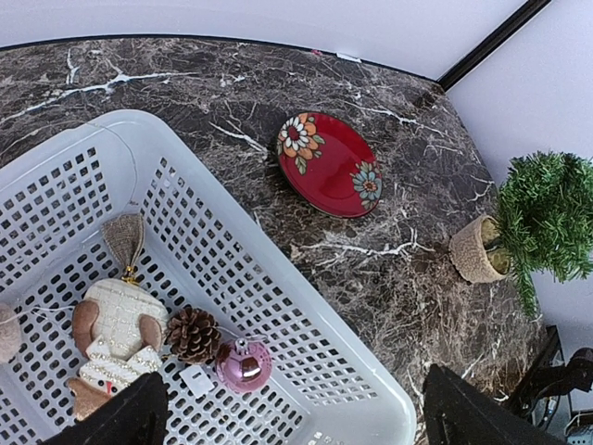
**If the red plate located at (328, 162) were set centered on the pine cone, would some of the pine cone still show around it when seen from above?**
no

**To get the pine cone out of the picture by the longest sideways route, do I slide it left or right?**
right

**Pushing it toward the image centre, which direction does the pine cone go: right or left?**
right

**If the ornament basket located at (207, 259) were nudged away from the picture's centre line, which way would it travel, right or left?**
left

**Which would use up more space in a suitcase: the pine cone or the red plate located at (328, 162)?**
the red plate

